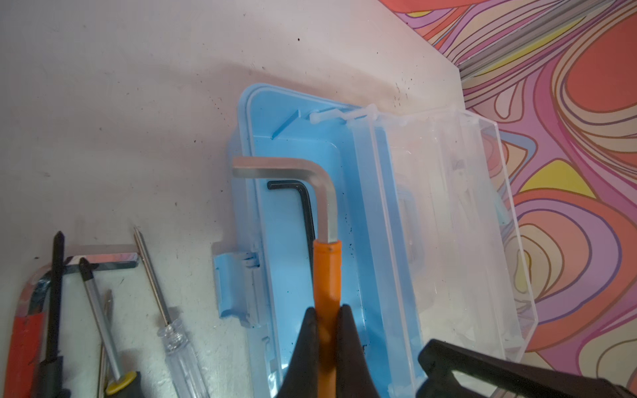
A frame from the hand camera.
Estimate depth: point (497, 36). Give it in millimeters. 553 millimeters
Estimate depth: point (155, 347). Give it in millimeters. 159 millimeters
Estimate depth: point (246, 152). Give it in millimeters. 146 millimeters
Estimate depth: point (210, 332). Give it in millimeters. 179 millimeters
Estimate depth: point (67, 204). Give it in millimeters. 144 millimeters
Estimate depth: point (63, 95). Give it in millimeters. 151 millimeters
